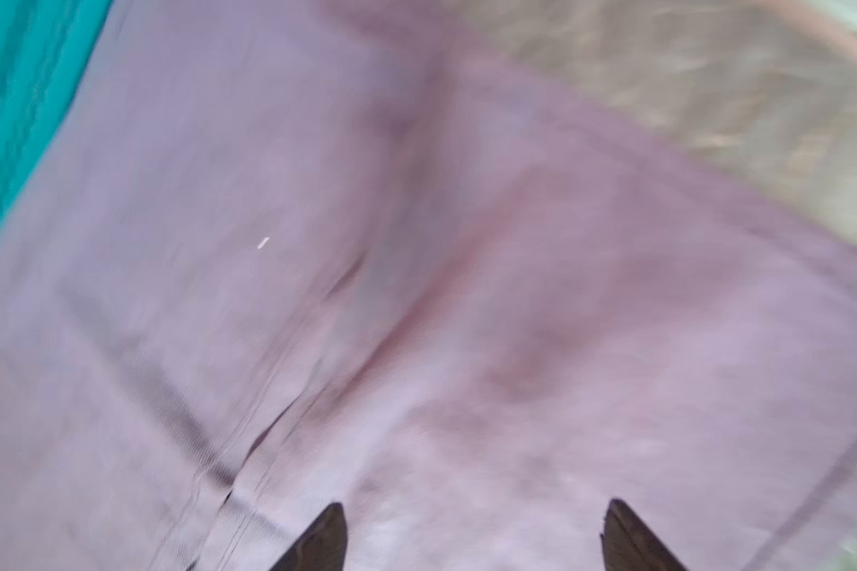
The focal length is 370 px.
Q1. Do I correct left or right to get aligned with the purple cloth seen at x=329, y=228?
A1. left

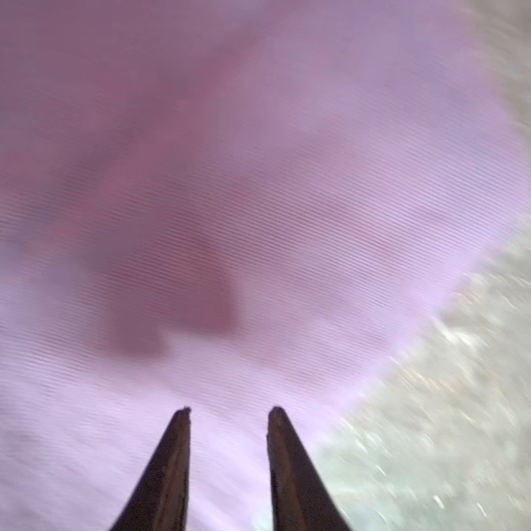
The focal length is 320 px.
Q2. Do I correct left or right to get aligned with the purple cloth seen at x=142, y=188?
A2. left

